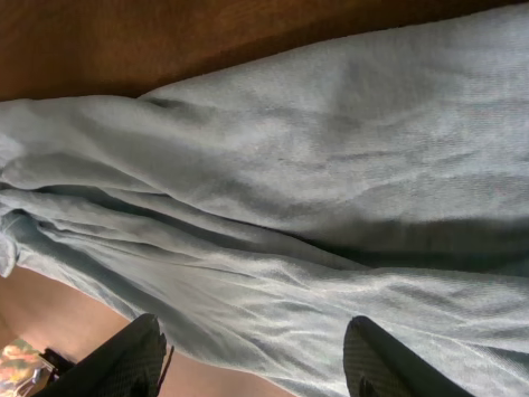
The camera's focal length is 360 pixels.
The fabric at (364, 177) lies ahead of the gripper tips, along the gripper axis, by 2 inches.
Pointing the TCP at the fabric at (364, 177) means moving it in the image up.
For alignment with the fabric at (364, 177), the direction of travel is right.
